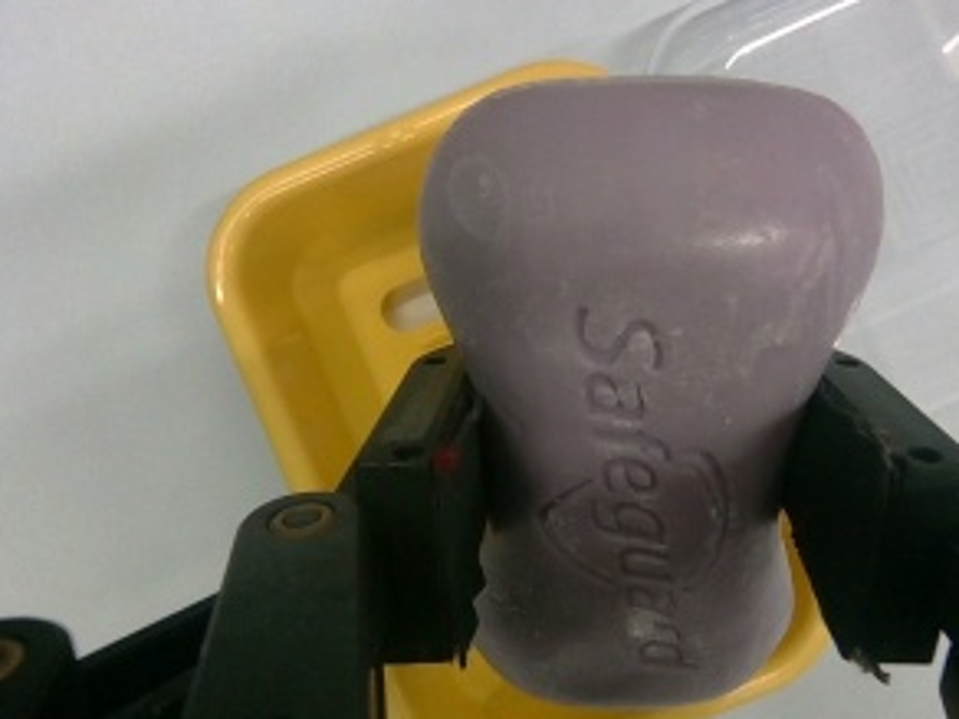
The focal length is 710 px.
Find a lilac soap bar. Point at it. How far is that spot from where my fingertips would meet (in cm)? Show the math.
Where the fingertips would meet: at (632, 418), depth ≈ 11.2 cm
Lilac soap bar: at (651, 221), depth ≈ 7.0 cm
Forward = object depth - fingertip depth = 7.0 - 11.2 = -4.2 cm
Right of the fingertips ≈ -0.2 cm
Down from the fingertips ≈ -2.2 cm
Total distance = √(forward² + right² + down²) = √((-4.2)² + (-0.2)² + (-2.2)²) = 4.7 cm
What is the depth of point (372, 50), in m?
0.168
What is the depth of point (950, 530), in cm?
7.1
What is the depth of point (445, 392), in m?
0.087
